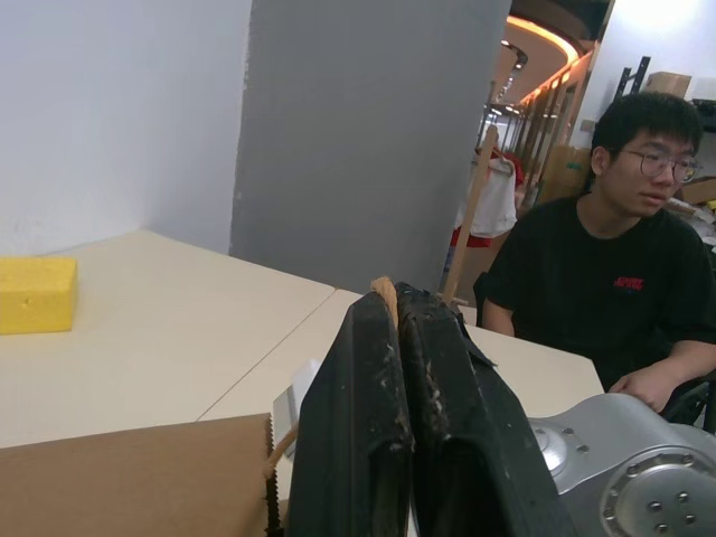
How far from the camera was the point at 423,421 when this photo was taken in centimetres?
6.1

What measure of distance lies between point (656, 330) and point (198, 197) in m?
1.01

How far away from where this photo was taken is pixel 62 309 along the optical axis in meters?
0.45

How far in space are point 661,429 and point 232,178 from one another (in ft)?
3.21

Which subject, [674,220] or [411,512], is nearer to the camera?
[411,512]

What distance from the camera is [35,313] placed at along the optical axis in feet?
1.43

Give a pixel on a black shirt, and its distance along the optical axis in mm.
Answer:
[610, 298], 912 mm

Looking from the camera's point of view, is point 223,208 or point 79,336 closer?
point 79,336

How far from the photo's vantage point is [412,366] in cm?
6.8

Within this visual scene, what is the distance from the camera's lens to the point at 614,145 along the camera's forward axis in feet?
2.77

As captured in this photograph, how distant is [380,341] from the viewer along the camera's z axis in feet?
0.23

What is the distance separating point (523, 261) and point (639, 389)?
329mm

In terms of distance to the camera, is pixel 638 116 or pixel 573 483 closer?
pixel 573 483

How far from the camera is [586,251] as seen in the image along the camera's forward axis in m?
0.91

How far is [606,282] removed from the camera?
2.979ft

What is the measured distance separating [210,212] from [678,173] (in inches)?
37.01

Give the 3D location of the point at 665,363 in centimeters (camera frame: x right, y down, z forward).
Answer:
(59.6, 18.3, 86.4)

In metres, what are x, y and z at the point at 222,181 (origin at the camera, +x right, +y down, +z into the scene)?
(-0.315, -0.199, 0.984)
